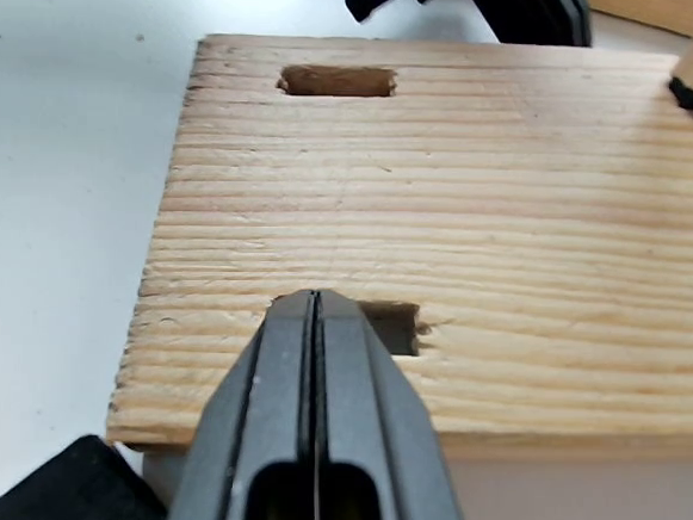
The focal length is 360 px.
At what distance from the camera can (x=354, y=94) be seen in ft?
0.467

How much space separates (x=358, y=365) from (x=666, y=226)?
107mm

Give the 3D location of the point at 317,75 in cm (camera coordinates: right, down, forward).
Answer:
(-1.1, -6.8, 13.8)

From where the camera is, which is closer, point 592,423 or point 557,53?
point 592,423

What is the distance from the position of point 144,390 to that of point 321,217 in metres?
0.066

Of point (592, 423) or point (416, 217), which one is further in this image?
point (416, 217)

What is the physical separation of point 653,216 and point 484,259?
2.13 inches

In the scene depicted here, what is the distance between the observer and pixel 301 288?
10.1cm

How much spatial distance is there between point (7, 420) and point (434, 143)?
0.483 feet

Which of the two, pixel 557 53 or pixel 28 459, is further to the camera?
pixel 557 53

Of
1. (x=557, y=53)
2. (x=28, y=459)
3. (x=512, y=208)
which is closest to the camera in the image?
(x=28, y=459)

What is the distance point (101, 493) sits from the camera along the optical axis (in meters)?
0.082

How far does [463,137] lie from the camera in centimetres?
12.6

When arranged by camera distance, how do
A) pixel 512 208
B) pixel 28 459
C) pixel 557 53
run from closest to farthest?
pixel 28 459 < pixel 512 208 < pixel 557 53

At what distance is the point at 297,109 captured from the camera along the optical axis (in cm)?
12.8

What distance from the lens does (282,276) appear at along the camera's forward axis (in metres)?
0.102

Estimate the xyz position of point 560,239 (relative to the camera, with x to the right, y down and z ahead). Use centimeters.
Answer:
(6.2, -0.6, 11.0)

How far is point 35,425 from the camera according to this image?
87mm

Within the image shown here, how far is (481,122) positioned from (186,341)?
4.60 inches

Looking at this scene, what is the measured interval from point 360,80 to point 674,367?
130 mm

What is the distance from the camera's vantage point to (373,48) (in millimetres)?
143

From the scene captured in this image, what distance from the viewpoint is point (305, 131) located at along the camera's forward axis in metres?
0.124

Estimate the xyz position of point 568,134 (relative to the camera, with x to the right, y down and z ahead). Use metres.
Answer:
(0.073, -0.041, 0.127)
